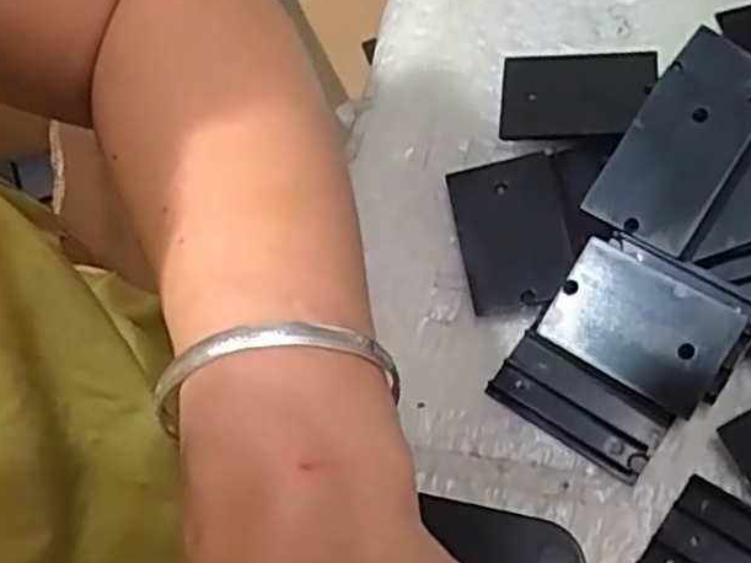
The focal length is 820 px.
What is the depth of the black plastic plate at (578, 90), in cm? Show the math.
Edge pixels: (501, 86), (656, 80)
Actual size ≈ 5.6 cm
Size in the image = √((656 − 501)² + (86 − 80)²) = 155 px
Depth = focal length × actual size ÷ size in the image = 820 × 5.6 ÷ 155 = 29.6 cm
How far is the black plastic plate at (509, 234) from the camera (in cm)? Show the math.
Edge pixels: (497, 162), (528, 307)
Actual size ≈ 5.1 cm
Size in the image = √((528 − 497)² + (307 − 162)²) = 148 px
Depth = focal length × actual size ÷ size in the image = 820 × 5.1 ÷ 148 = 28.3 cm
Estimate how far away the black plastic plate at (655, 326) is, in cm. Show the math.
Edge pixels: (567, 276), (722, 367)
Actual size ≈ 5.6 cm
Size in the image = √((722 − 567)² + (367 − 276)²) = 180 px
Depth = focal length × actual size ÷ size in the image = 820 × 5.6 ÷ 180 = 25.5 cm
